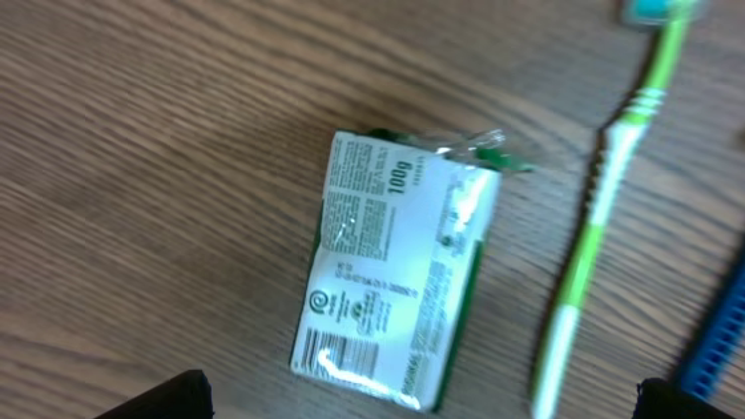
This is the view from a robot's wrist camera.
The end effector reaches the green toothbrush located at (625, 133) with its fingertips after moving 72 mm right, 39 mm up and 85 mm forward.
